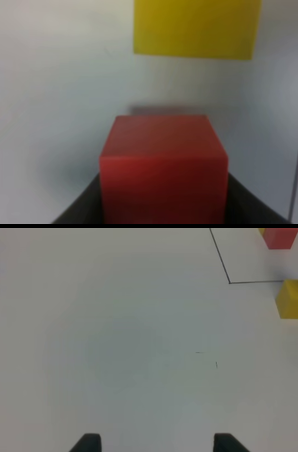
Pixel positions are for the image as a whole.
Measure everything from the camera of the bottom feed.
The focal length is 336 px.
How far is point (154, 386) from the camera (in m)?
0.34
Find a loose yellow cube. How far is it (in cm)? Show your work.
Pixel: (297, 298)
Edges: (296, 318), (297, 280)
Apparent size = √((297 - 296)² + (318 - 280)²) = 38 px
True size ≈ 4.6 cm
Depth = focal length · true size / apparent size = 336 · 4.6 / 38 = 40.7 cm
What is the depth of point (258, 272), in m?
0.47
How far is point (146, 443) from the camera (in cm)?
29.6
